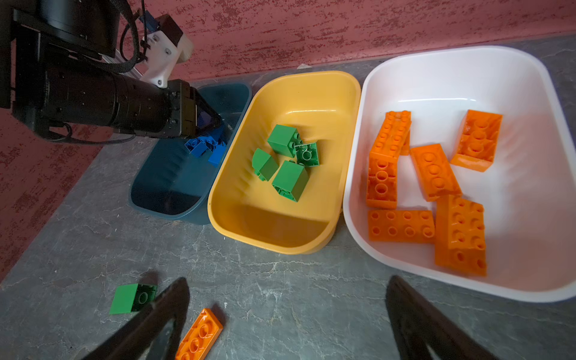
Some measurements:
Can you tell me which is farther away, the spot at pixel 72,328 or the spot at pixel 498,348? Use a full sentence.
Of the spot at pixel 72,328 and the spot at pixel 498,348, the one sitting further away is the spot at pixel 72,328.
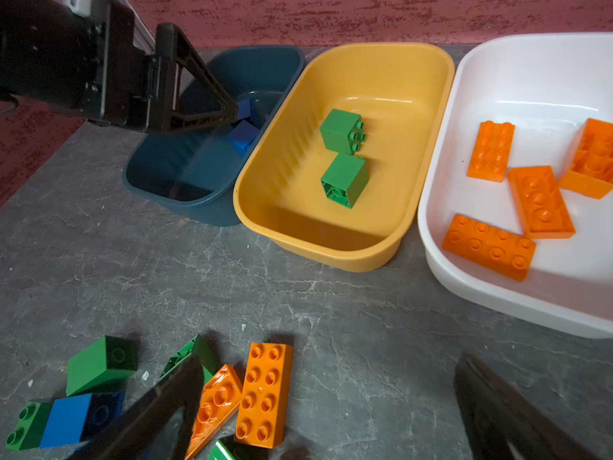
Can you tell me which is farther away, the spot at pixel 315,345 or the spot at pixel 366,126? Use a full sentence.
Of the spot at pixel 315,345 and the spot at pixel 366,126, the one sitting further away is the spot at pixel 366,126.
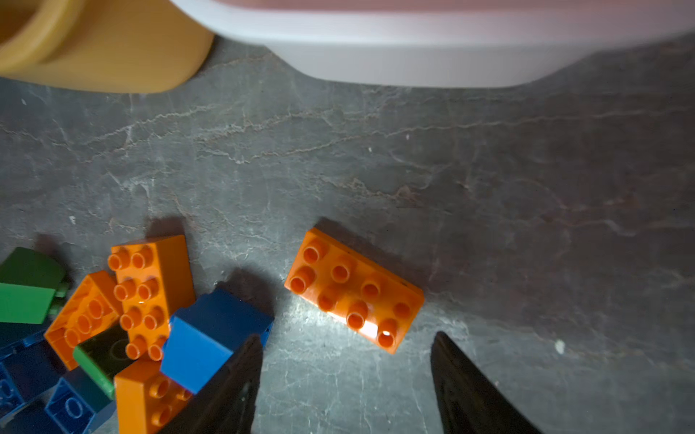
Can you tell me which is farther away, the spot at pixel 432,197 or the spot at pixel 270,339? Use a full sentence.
Of the spot at pixel 432,197 and the spot at pixel 270,339, the one sitting further away is the spot at pixel 270,339.
